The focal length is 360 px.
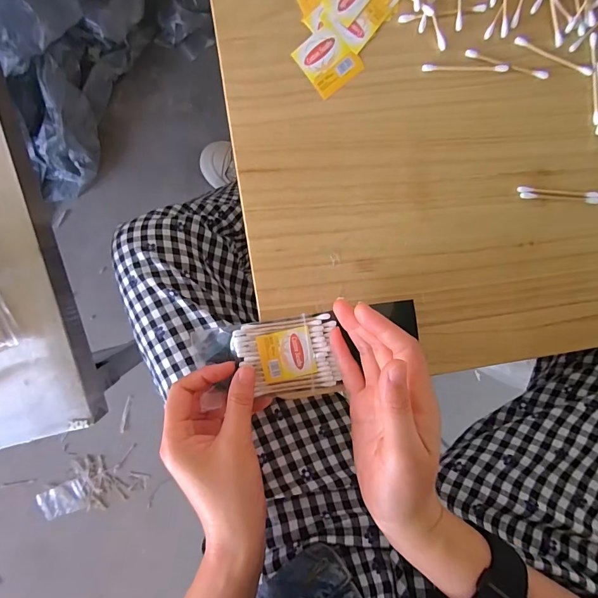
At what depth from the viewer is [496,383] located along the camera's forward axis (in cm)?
85.8

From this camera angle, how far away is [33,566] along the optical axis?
84.3 centimetres

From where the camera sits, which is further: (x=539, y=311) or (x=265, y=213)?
(x=539, y=311)

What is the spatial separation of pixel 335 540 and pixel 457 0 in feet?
1.44

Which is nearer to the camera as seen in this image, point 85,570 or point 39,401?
point 39,401

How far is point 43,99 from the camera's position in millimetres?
664

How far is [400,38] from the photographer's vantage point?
0.28 metres

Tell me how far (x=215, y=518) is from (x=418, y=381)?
0.533ft

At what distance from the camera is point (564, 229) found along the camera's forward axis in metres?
0.31

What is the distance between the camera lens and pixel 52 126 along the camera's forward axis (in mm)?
670

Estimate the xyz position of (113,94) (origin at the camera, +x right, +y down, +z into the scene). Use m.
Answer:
(-0.383, -0.422, 0.734)

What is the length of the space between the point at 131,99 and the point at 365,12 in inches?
25.36

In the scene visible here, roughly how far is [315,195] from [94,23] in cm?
66.0

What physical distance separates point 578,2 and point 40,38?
2.571 feet

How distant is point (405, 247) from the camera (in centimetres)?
29.2

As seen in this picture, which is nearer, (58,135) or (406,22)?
(406,22)

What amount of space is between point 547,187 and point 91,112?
2.677ft

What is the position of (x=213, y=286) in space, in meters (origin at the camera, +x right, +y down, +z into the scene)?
(-0.085, -0.013, 0.353)

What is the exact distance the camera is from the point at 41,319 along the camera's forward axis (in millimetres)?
330

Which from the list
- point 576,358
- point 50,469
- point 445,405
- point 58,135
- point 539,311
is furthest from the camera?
point 445,405

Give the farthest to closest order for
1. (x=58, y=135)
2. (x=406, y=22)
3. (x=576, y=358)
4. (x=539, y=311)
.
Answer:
(x=58, y=135) → (x=576, y=358) → (x=539, y=311) → (x=406, y=22)

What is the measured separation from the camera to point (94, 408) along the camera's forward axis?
34.9 centimetres

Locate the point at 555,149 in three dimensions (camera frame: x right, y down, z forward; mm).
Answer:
(220, -129, 305)
